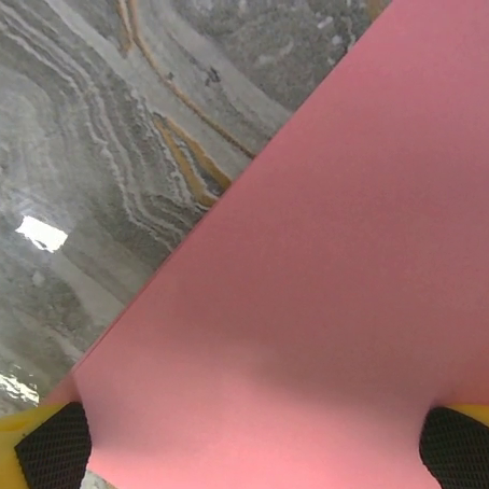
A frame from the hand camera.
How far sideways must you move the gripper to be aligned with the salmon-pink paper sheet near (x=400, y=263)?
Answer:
0.9 inches to the right
